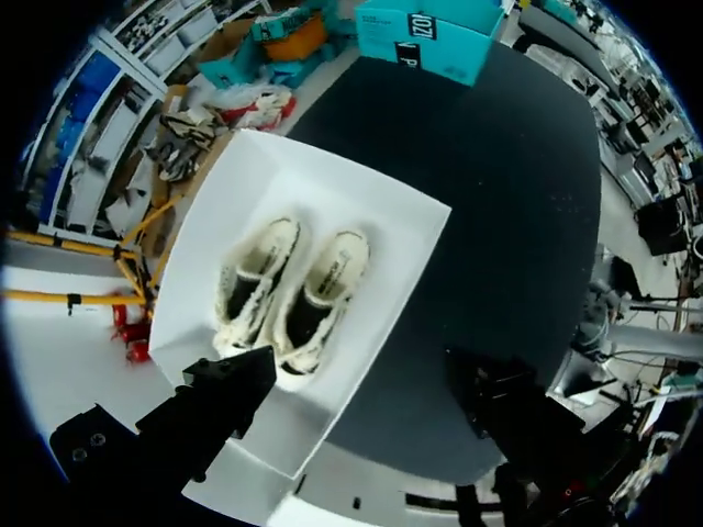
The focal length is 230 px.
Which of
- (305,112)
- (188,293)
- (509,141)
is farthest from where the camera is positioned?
(305,112)

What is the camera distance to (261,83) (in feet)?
3.67

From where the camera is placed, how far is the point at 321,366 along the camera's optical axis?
1.152 ft

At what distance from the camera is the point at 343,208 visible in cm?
36.3

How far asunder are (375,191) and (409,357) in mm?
247

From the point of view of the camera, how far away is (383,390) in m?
0.34

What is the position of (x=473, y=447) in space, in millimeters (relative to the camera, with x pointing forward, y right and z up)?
(304, 221, -336)

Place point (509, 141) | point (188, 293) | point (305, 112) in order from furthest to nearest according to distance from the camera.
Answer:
point (305, 112), point (509, 141), point (188, 293)

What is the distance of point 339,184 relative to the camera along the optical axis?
314 mm

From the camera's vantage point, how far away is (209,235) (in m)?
0.31

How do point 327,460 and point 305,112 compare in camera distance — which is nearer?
point 327,460

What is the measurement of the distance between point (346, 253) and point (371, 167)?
0.16 m

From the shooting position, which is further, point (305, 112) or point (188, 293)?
point (305, 112)

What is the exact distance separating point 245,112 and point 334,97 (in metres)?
1.30

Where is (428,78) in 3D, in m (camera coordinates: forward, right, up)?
(0.373, 0.161, 0.432)

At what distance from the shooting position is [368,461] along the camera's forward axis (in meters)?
0.33

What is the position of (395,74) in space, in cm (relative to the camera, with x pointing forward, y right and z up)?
(38.4, 8.7, 44.7)

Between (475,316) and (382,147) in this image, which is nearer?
(475,316)

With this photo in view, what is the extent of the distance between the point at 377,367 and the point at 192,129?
1595mm

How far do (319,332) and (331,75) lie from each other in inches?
71.05

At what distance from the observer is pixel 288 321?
0.965 feet

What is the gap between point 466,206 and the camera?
344 millimetres

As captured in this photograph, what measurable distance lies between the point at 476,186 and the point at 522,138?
19.0 centimetres
